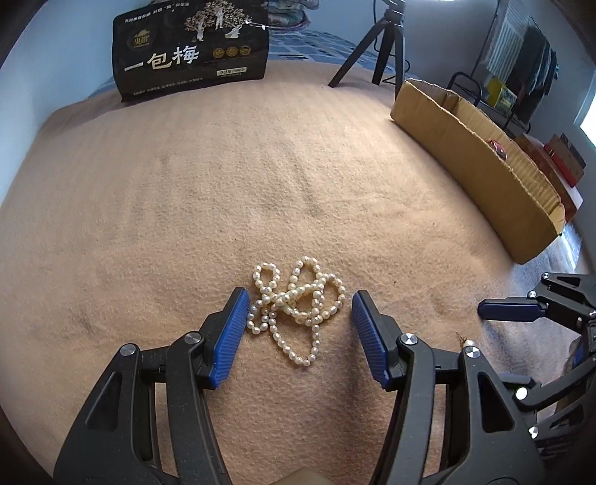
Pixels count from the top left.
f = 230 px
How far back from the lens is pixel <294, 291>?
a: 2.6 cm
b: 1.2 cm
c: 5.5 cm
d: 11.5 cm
d
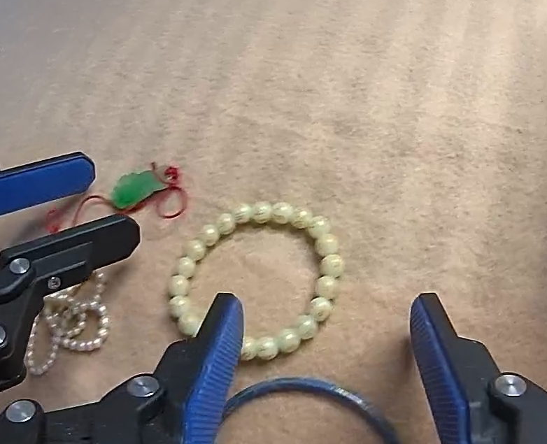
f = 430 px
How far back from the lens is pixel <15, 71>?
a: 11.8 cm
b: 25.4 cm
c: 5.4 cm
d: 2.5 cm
b
